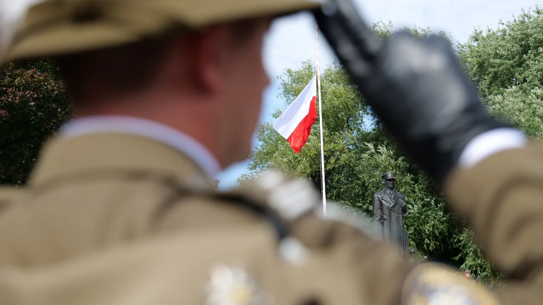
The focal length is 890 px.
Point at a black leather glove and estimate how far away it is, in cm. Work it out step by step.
Pixel: (408, 86)
Edge pixels: (326, 3), (465, 143)
Size in pixels = √((465 - 326)² + (143 - 3)²) = 197 px
Real size ≈ 20.2 cm
Depth = focal length · real size / size in pixels = 890 · 20.2 / 197 = 91.3 cm
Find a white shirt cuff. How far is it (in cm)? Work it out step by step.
Pixel: (491, 145)
Edge pixels: (458, 160), (523, 133)
Size in pixels = √((523 - 458)² + (160 - 133)²) = 70 px
Real size ≈ 7.1 cm
Depth = focal length · real size / size in pixels = 890 · 7.1 / 70 = 90.3 cm
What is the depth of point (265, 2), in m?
0.88
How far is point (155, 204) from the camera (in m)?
0.86
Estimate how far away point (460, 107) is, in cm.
90.7
